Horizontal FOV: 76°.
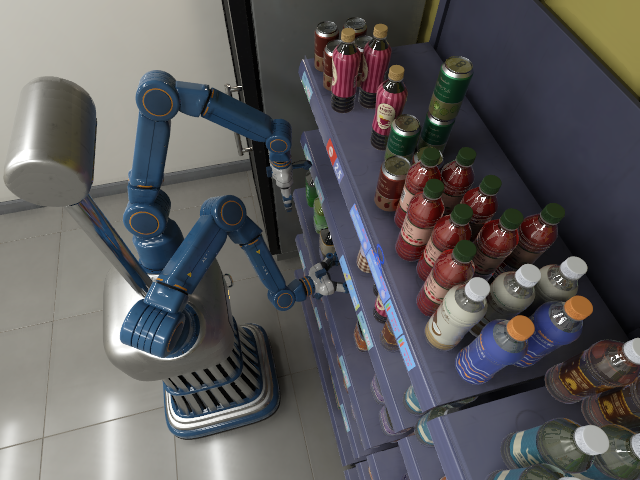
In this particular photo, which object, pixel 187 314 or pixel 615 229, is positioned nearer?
pixel 615 229

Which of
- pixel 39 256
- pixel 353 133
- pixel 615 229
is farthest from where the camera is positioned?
pixel 39 256

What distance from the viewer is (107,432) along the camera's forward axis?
1973 millimetres

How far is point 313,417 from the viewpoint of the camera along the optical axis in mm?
2026

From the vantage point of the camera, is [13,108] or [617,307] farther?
[13,108]

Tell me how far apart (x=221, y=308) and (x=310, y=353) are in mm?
1088

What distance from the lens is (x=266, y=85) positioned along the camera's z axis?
1.418 meters

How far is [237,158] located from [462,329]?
7.702 ft

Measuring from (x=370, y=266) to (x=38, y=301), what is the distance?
7.354ft

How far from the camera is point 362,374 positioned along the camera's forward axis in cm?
131.7

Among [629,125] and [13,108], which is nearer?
[629,125]

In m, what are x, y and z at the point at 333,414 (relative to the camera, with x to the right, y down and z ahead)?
(0.063, 0.814, 1.914)

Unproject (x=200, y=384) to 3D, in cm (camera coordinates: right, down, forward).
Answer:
(-45.5, 55.0, 156.2)

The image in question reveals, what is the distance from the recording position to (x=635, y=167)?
0.711 metres

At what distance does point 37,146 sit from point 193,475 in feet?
5.829

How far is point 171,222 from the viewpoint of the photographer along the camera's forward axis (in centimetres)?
121.7

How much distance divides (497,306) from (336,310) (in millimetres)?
811

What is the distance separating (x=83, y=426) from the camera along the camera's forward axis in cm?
198.4

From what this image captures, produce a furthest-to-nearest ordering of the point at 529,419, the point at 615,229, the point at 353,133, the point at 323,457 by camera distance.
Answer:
1. the point at 323,457
2. the point at 353,133
3. the point at 615,229
4. the point at 529,419

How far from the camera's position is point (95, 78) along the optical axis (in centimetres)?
205.8

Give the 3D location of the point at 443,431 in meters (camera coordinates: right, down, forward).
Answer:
(0.208, 0.322, 0.690)

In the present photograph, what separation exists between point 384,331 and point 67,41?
194.7 cm

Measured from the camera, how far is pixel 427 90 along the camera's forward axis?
45.46 inches
